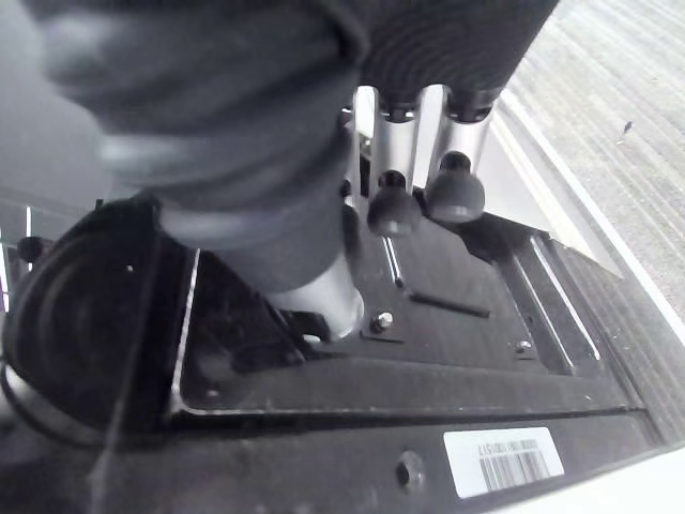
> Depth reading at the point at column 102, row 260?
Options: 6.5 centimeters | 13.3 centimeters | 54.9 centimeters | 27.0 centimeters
6.5 centimeters
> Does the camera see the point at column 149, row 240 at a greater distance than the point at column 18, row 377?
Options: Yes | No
Yes
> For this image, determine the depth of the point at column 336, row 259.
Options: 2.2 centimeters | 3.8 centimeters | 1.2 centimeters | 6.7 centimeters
6.7 centimeters
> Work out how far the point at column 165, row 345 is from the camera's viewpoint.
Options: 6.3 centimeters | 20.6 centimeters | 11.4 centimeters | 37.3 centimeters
6.3 centimeters
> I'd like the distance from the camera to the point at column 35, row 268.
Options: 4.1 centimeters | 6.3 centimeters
6.3 centimeters
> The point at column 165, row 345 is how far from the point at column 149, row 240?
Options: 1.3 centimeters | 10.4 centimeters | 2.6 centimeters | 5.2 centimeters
2.6 centimeters
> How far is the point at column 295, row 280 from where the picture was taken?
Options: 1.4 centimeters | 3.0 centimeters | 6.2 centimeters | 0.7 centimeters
6.2 centimeters
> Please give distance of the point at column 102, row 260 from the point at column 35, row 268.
1.2 centimeters
